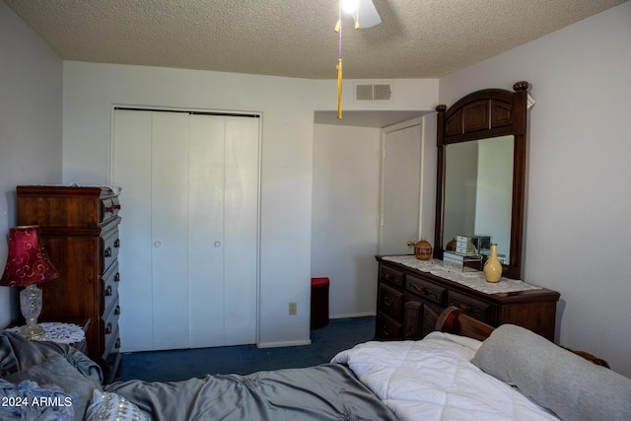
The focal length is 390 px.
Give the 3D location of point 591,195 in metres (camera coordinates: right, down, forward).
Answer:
(1.51, -0.08, 2.11)

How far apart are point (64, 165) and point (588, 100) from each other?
3.64 meters

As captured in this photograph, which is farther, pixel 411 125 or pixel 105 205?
pixel 411 125

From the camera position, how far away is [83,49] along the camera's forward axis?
283 centimetres

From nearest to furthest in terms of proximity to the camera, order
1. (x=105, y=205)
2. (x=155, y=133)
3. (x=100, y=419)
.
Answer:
(x=100, y=419), (x=105, y=205), (x=155, y=133)

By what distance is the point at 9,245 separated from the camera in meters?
2.01

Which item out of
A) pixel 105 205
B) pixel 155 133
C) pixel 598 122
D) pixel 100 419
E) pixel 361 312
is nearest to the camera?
pixel 100 419

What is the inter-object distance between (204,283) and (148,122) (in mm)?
1465

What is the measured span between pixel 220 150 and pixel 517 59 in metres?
2.39

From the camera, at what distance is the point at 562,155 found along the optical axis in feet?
7.49

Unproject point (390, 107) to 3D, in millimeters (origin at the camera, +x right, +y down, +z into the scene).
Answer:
(685, -931, 3496)

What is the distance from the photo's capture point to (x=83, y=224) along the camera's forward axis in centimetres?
226

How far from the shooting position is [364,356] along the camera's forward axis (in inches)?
61.3

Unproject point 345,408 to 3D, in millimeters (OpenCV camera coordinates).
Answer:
(100, 659, 1281)

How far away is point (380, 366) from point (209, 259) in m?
2.28

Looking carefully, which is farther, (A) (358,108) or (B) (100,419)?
(A) (358,108)

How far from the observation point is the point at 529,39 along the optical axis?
2459mm

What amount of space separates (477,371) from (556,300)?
114 cm

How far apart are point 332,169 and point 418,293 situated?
6.10 feet

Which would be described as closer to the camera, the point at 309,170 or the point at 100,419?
the point at 100,419

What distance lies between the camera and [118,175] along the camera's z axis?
3215 millimetres

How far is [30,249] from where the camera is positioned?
194 centimetres

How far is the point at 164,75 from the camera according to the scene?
3.23m
